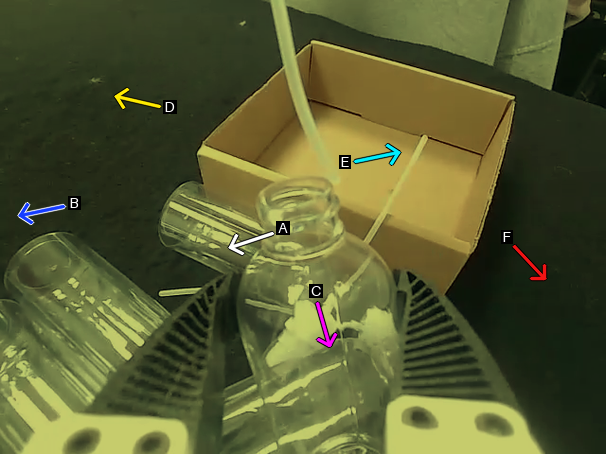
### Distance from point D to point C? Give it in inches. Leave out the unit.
13.3

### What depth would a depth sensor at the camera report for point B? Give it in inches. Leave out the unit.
11.0

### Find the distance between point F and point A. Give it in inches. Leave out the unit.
7.3

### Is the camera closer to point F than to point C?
Nope.

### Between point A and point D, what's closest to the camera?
point A

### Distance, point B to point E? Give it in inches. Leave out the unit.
10.5

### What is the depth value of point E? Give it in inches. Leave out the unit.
13.0

